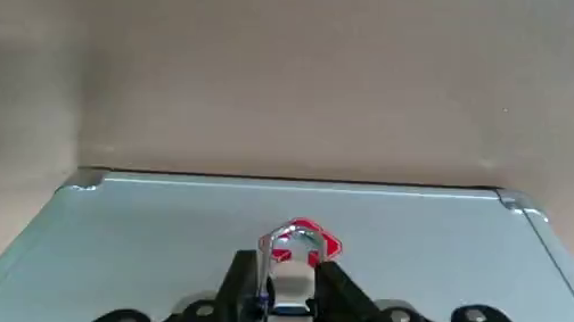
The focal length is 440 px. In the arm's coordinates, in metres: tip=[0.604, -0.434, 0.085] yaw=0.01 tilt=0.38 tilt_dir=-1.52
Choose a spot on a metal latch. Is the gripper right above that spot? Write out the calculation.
Metal latch: at (292, 298)
Where the gripper would land: (292, 275)
Gap right in the picture ≈ 0.000 m
Gap up in the picture ≈ -0.003 m
Picture right, in the arm's axes = (cos(yaw), sin(yaw)) = (cos(0.01), sin(0.01)) = (1.000, 0.010)
Picture up, in the arm's axes = (-sin(yaw), cos(yaw)) = (-0.010, 1.000)
Move = gap right * picture right + gap up * picture up = 0.000 * (1.000, 0.010) + (-0.003) * (-0.010, 1.000) = (0.000, -0.003) m
Goal = tip + move = (0.604, -0.434) + (0.000, -0.003) = (0.604, -0.437) m
Length of the move = sqrt(0.000^2 + (-0.003)^2) = 0.003 m
Lined up (within 0.02 m)? 0.003 < 0.02, so yes
